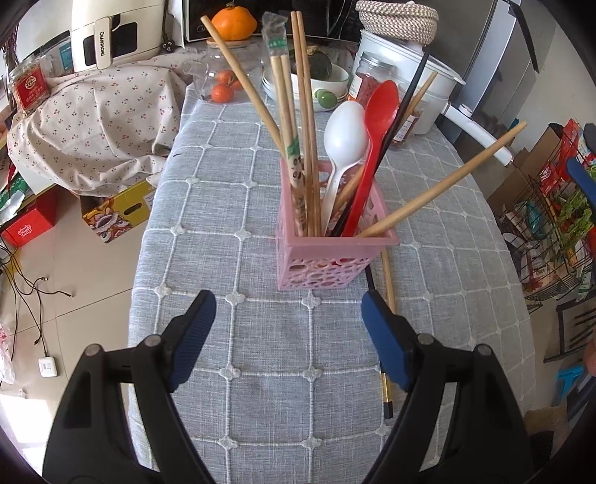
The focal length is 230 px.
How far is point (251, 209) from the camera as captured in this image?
254mm

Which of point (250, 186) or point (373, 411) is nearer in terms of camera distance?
point (373, 411)

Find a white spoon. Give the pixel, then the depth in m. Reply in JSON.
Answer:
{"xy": [345, 138], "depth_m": 0.148}

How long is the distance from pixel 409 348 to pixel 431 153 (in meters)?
0.46

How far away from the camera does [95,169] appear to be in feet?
1.27

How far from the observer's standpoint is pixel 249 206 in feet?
0.84

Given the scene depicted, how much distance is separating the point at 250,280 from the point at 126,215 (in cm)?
49.7

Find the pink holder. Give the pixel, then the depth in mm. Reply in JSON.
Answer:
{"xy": [328, 261], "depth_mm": 161}

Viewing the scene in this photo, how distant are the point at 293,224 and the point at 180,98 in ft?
1.50

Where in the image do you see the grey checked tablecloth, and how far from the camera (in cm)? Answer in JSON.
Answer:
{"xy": [231, 209], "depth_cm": 25.1}

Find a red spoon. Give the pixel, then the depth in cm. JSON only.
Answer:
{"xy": [380, 108], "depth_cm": 13.6}

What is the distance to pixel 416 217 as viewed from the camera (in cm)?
29.0

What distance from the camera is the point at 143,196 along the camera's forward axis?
1.645 ft

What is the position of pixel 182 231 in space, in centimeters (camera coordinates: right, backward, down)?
(-11.3, -22.8, -0.3)

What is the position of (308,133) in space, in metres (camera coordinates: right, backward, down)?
(0.015, -0.150, -0.071)

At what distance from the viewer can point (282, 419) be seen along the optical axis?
0.15 meters

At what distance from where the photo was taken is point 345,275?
7.50 inches

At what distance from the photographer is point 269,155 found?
0.30 m

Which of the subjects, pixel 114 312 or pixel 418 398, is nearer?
pixel 418 398

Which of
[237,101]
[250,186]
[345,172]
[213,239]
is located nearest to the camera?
[345,172]

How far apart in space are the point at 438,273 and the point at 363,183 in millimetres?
184
